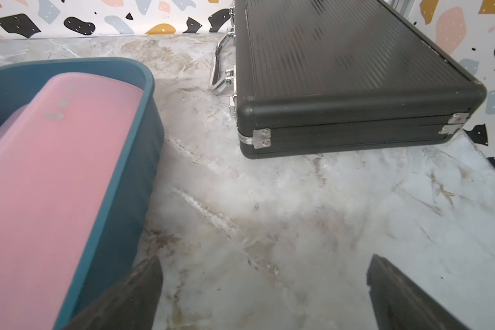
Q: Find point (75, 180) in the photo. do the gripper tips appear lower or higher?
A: Lower
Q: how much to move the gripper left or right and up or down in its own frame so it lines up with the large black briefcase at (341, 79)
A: Right by 6.1 cm / up by 5.1 cm
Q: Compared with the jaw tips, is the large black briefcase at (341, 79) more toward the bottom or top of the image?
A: Top
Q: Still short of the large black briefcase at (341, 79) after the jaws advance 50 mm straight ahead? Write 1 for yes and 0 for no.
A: 1
